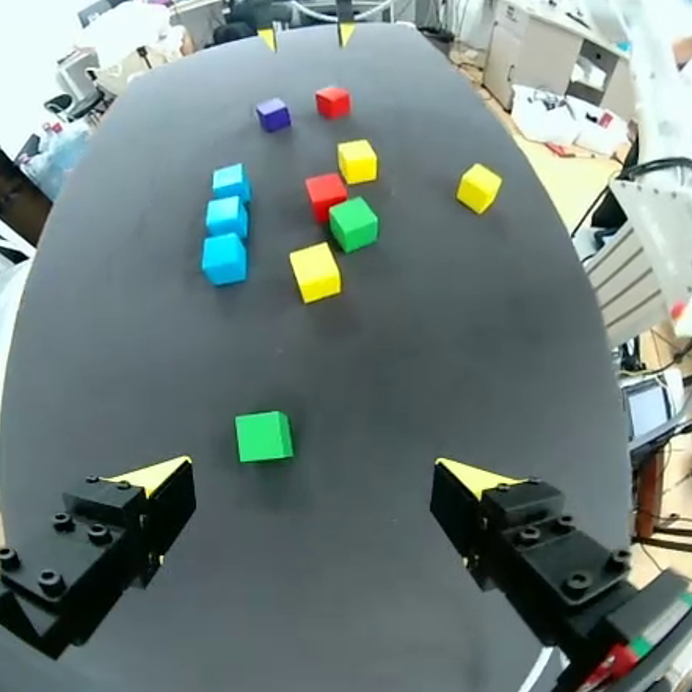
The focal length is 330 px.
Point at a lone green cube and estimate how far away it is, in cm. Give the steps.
Location: (265, 437)
Edges: (261, 413), (267, 460)
Apparent span = √((267 − 261)² + (460 − 413)²) = 47 px
True span ≈ 3.1 cm
Distance from the camera = focal length × true span / apparent span = 330 × 3.1 / 47 = 21.8 cm
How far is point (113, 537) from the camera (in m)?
0.056
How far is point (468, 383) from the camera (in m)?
0.229
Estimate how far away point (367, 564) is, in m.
0.197
